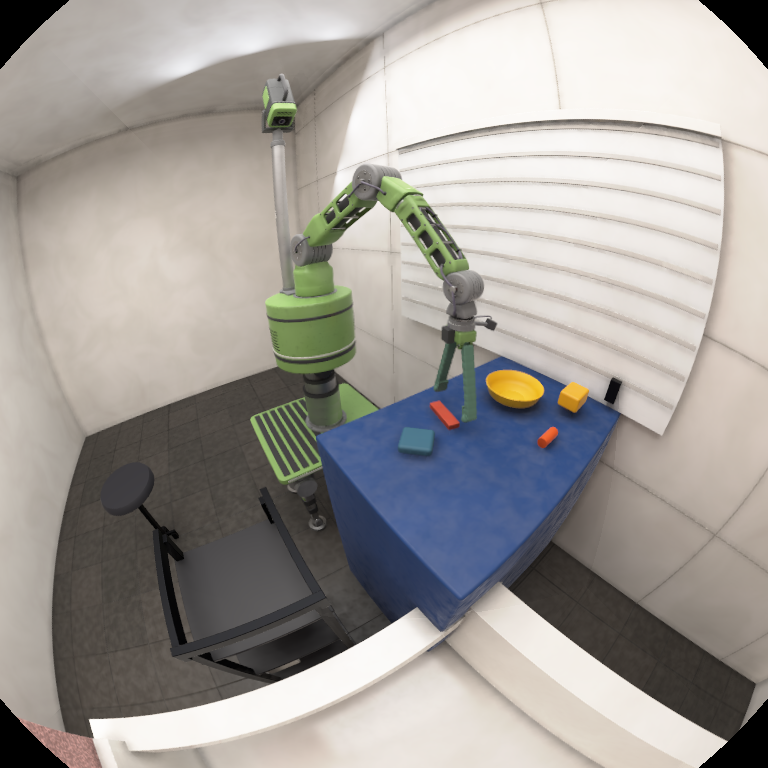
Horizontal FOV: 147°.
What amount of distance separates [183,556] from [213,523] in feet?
3.24

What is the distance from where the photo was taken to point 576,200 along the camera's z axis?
0.68 meters

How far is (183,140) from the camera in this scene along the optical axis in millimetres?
1548

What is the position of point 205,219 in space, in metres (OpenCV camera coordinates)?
(-1.576, -1.453, 2.035)

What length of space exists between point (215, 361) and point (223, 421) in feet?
2.45

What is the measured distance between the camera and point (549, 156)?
67.6 centimetres

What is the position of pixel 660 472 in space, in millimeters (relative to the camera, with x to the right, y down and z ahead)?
(992, 317, 713)

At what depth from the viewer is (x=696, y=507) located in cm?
57.8

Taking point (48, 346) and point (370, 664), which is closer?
point (370, 664)

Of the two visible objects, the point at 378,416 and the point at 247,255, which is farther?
the point at 247,255

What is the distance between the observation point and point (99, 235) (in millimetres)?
1477

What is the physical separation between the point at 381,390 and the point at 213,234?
2.05 metres

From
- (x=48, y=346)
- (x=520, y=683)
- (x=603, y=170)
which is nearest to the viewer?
(x=520, y=683)

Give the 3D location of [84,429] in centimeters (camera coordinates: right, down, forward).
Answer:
(-304.5, 46.3, 192.4)

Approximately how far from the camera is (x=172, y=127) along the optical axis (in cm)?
141.7

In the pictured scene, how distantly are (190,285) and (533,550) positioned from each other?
9.853 ft

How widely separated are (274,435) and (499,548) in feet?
3.58

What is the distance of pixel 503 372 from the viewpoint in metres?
0.95

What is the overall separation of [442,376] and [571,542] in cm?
113.8

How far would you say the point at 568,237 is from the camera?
0.76 meters

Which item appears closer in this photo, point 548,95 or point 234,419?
point 548,95

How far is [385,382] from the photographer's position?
2.17 meters

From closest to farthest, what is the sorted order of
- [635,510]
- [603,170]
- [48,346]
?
[603,170], [635,510], [48,346]
